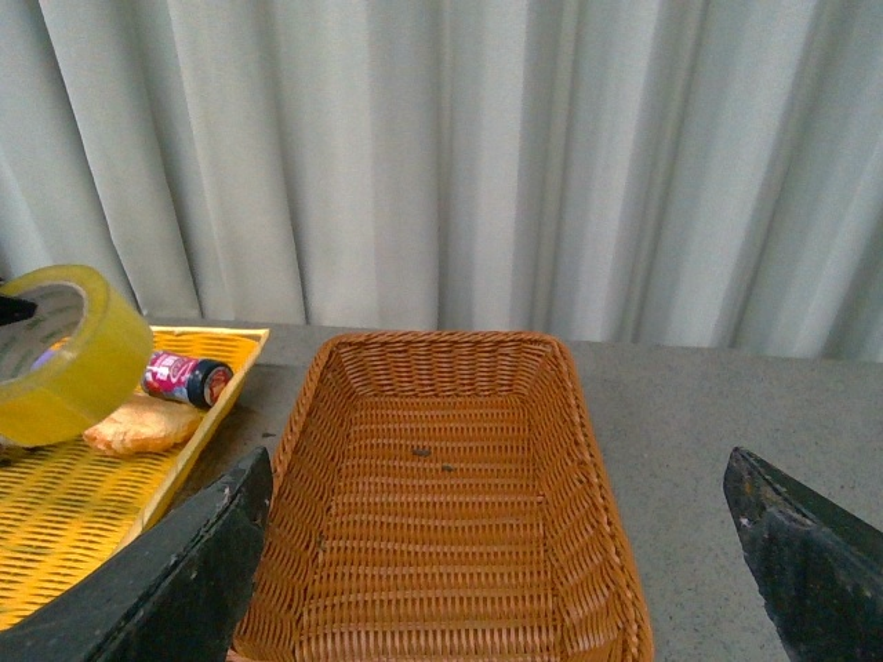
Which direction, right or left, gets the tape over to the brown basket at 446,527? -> right
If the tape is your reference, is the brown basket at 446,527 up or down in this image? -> down
